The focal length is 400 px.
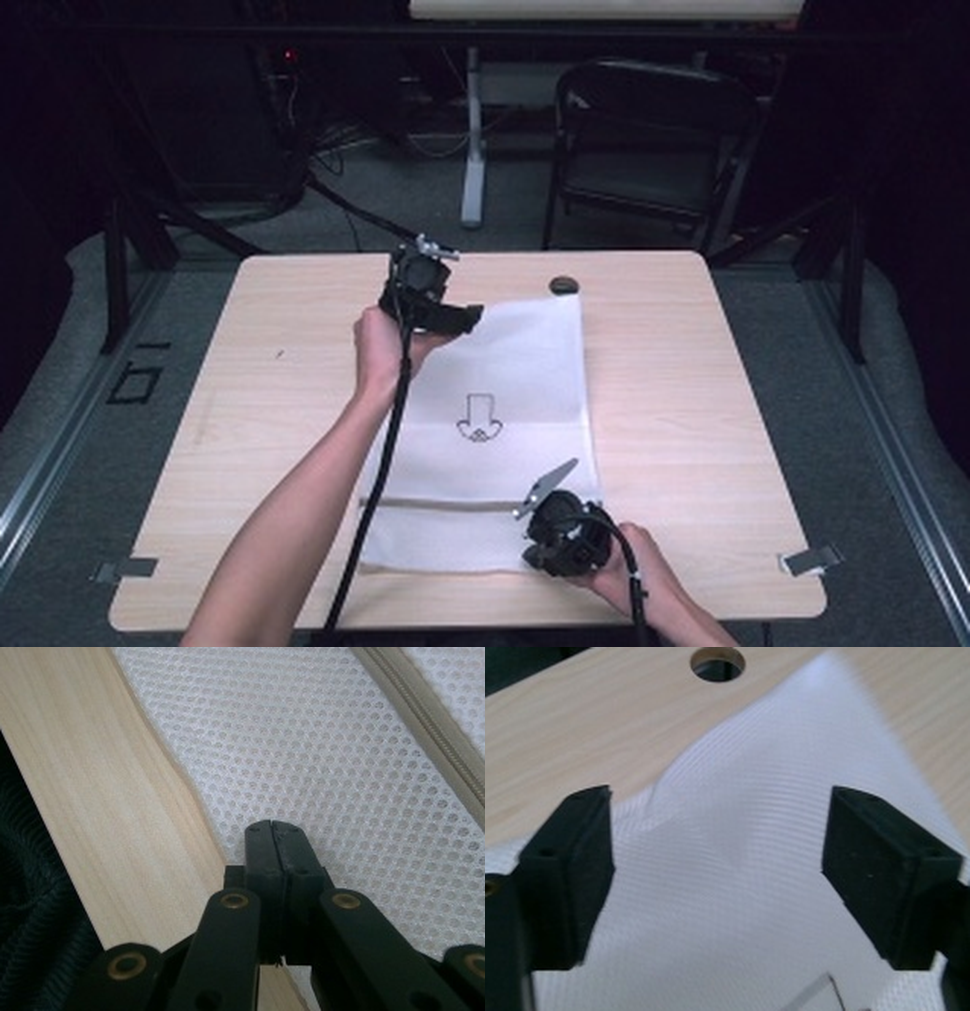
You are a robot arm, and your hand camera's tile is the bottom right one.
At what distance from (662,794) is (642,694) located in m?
0.106

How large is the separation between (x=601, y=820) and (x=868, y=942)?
212 millimetres

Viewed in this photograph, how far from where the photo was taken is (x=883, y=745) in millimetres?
330

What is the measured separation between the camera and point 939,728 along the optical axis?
13.52 inches

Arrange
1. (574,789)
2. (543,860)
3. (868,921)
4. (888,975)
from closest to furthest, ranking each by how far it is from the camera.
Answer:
1. (543,860)
2. (868,921)
3. (888,975)
4. (574,789)

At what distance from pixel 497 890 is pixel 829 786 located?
10.63 inches

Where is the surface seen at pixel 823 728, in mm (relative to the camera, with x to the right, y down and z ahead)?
(78, -82, 333)

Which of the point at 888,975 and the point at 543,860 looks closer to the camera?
the point at 543,860

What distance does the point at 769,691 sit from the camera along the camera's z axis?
34.8 centimetres

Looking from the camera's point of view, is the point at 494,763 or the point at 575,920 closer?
the point at 575,920

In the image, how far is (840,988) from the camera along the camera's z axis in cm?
24.1

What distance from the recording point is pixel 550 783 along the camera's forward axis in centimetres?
28.8

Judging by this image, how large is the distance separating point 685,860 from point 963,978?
20.6 centimetres

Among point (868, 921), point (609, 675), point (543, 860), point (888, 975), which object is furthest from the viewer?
point (609, 675)

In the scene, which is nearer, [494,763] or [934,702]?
[494,763]

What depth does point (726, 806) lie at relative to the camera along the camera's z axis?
0.291 meters

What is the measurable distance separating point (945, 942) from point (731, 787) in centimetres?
22.7

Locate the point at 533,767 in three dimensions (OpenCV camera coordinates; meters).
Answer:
(-0.150, -0.047, 0.294)

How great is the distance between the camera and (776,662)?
0.367 meters

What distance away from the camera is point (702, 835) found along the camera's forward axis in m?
0.278

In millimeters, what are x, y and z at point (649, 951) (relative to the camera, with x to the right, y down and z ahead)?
(-48, 74, 240)

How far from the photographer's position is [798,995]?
23.7cm

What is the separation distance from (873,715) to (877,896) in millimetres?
294
